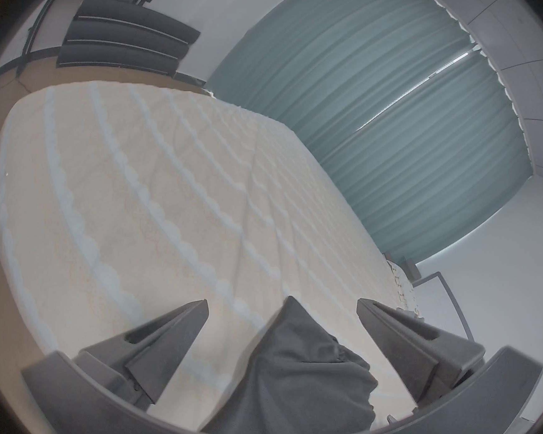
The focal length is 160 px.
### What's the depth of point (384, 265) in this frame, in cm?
113.1 cm.

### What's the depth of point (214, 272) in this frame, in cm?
16.8 cm.

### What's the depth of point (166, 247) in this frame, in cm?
14.4 cm.

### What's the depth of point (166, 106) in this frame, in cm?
24.3 cm.

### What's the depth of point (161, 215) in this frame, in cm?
15.6 cm.

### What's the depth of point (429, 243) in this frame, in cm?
135.9 cm.

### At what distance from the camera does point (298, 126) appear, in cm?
147.8 cm.

